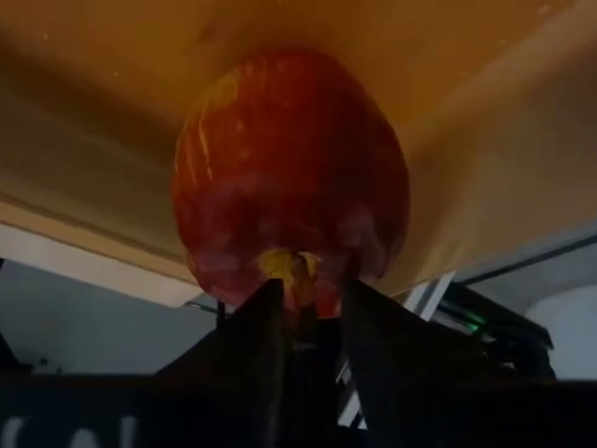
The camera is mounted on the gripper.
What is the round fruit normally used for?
Eating
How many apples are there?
There is one apple.
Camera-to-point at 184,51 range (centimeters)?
15.2 cm.
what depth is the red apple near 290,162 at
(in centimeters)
11.3 cm.
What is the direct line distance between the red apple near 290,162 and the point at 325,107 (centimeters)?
2.1 cm.
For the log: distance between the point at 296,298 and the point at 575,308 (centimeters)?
199.8 cm.
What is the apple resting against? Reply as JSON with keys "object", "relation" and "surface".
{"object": "apple", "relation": "on", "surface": "orange-brown surface"}
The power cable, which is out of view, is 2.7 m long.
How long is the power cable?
The power cable is 2.7 m long.
